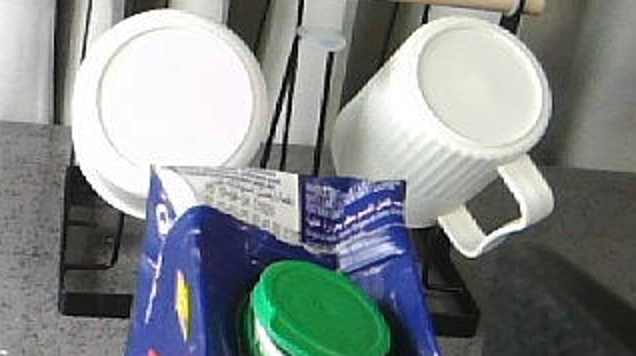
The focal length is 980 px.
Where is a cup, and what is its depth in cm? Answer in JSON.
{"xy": [453, 115], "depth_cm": 45.2}
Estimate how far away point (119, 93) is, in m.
0.431
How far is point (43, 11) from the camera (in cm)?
65.9
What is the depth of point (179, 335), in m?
0.218
